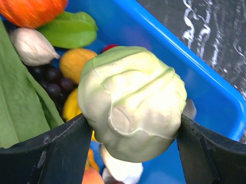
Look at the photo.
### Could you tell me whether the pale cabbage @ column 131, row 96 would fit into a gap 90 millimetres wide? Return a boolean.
true

